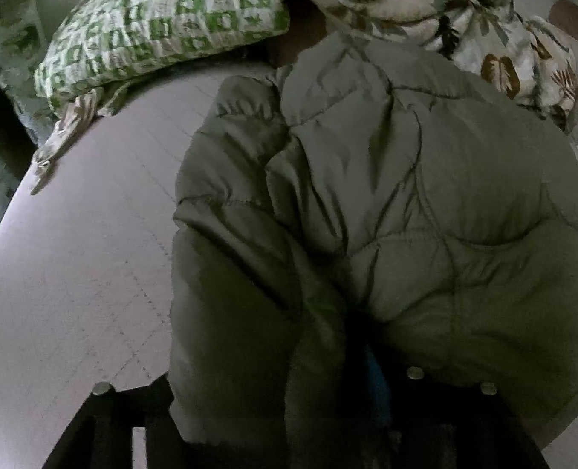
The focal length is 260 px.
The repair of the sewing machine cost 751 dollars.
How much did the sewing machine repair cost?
The repair cost 751 dollars.
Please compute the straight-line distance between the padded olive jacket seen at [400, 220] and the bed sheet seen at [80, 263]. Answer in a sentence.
The real-world distance between the padded olive jacket seen at [400, 220] and the bed sheet seen at [80, 263] is approximately 0.267m.
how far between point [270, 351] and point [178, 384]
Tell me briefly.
The straight-line distance between point [270, 351] and point [178, 384] is 0.032m.
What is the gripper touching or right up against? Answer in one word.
Jacket
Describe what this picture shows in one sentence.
A puffy dark olive garment lies on a pale, plain surface with patterned fabrics behind it, and dark gripper parts show at the bottom edge.
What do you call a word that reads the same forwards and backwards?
It is called a palindrome.
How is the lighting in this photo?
The lighting is rather dim, with deep shadows in the lower middle.
